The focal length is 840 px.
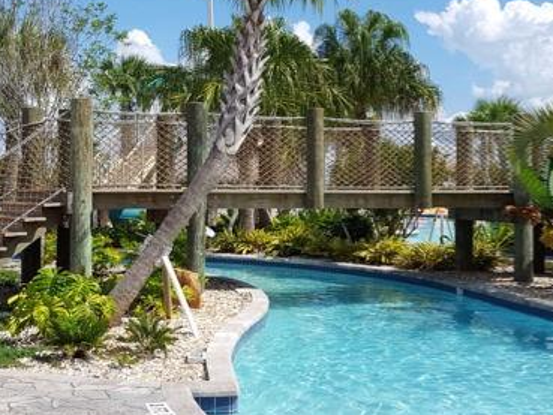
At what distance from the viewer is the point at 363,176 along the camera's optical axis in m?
13.6

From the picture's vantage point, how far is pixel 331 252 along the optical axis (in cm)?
1857

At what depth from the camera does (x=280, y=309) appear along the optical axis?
42.4 feet

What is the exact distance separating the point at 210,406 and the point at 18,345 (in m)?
2.50

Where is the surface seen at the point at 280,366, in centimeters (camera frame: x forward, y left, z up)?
(900, -5, -168)

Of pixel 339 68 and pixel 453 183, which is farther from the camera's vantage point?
pixel 339 68

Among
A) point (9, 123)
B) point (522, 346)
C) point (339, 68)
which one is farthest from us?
point (339, 68)

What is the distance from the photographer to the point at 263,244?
20.1m

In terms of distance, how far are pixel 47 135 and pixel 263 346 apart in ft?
14.2

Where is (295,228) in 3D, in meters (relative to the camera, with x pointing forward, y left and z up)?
(20.13, -0.47, -0.50)

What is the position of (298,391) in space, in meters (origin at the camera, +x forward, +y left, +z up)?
(7.93, -0.21, -1.72)

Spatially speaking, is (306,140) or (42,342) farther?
(306,140)

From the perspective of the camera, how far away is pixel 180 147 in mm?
12172

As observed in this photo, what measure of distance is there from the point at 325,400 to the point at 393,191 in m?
6.65

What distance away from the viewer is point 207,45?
22.1 meters

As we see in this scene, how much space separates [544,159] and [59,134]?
314 inches

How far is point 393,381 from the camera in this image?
8.38 meters

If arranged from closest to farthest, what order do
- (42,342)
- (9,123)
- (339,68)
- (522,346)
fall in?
(42,342) → (522,346) → (9,123) → (339,68)

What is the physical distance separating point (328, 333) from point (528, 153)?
206 inches

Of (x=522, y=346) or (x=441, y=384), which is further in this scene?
(x=522, y=346)

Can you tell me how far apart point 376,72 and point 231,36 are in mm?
9296

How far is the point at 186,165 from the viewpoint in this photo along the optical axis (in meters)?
12.1

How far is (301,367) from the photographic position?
8.98 metres
